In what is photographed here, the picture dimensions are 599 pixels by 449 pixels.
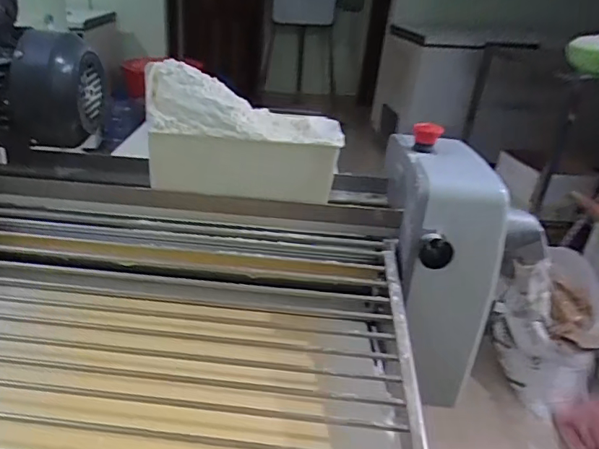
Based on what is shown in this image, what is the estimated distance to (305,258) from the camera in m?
0.654

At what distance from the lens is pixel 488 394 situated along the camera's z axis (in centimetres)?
195.9

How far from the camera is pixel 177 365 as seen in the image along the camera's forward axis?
19.92 inches

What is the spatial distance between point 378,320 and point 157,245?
301 mm

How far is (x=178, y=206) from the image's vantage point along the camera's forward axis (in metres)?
0.681

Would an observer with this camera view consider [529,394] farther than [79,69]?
Yes

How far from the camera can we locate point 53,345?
1.657 ft

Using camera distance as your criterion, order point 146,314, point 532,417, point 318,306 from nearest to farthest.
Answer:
1. point 146,314
2. point 318,306
3. point 532,417

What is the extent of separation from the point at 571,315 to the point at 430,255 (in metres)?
1.510

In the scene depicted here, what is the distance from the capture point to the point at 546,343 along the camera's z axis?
188.2 centimetres

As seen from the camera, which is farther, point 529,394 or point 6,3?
point 529,394

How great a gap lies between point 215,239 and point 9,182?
0.338 metres

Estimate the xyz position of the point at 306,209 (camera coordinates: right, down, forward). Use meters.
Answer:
(0.007, -0.020, 0.685)

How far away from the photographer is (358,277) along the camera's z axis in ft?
2.093

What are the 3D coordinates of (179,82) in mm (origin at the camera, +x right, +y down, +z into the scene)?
(-157, -185, 632)

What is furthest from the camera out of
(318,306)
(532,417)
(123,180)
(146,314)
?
(532,417)

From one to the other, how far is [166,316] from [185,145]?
0.222m

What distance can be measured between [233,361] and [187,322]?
2.84 inches

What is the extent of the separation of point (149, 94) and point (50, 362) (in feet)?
1.169

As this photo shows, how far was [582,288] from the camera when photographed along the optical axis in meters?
1.943

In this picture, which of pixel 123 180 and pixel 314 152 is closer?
pixel 314 152

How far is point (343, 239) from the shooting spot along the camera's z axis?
27.34 inches

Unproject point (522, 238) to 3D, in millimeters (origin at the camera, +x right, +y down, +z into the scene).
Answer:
(316, 21, 752)
